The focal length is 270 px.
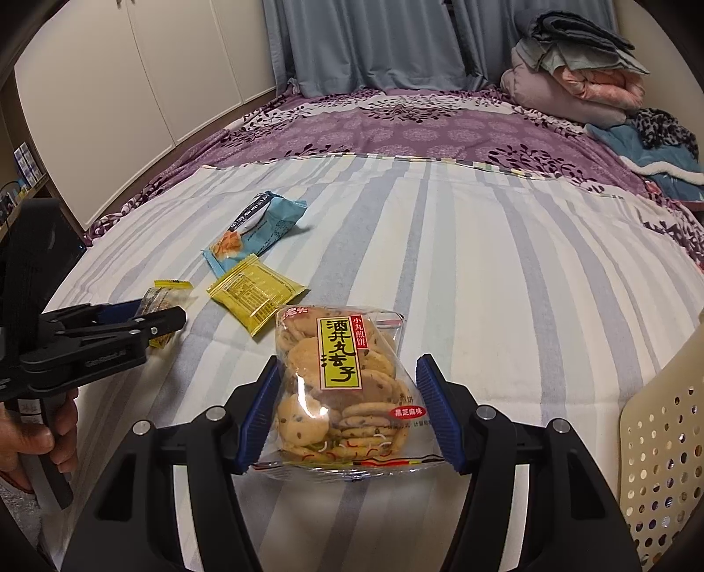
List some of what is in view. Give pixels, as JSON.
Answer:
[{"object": "perforated cream basket", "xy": [660, 440]}]

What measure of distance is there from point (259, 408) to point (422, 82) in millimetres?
1397

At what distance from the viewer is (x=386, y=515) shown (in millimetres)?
93

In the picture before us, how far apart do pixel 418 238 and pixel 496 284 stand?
0.079 m

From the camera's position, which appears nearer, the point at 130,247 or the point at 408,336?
the point at 408,336

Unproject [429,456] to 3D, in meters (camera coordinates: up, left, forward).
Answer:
(-0.063, -0.030, 0.086)

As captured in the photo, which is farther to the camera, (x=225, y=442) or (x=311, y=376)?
(x=311, y=376)

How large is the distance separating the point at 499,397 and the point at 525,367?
0.087 ft

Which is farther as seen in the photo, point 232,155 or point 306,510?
point 232,155

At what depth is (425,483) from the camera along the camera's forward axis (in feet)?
0.333

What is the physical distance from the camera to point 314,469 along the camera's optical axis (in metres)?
0.084

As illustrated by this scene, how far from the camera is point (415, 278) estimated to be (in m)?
0.193

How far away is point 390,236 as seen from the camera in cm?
23.2

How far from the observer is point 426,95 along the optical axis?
88.8 centimetres

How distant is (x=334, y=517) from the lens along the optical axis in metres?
0.096

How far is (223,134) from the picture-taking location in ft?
2.849

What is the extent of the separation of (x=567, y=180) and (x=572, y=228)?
338 millimetres

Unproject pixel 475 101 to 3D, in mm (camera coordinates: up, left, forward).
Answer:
(744, -492, 796)
